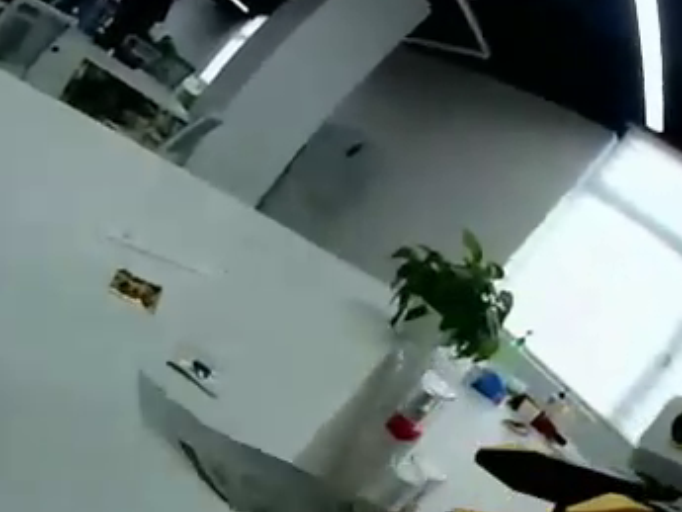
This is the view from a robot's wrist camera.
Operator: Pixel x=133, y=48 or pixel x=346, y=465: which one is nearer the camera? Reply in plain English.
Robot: Of the two, pixel x=133, y=48 and pixel x=346, y=465, the one nearest the camera is pixel x=346, y=465.
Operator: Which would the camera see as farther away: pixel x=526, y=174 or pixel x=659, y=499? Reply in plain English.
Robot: Depth comparison of pixel x=526, y=174 and pixel x=659, y=499: the farther is pixel x=526, y=174.
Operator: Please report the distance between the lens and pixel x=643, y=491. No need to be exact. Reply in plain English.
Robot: The distance from the camera to pixel x=643, y=491 is 0.2 m.
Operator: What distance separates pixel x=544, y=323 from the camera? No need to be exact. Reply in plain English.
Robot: The estimated depth of pixel x=544, y=323 from the camera is 2.3 m.
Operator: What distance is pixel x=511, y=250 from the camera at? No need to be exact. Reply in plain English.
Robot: From the viewpoint of this photo, pixel x=511, y=250 is 2.6 m away.
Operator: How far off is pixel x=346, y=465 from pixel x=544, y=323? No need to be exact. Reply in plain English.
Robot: The distance of pixel x=544, y=323 from pixel x=346, y=465 is about 2.4 m.
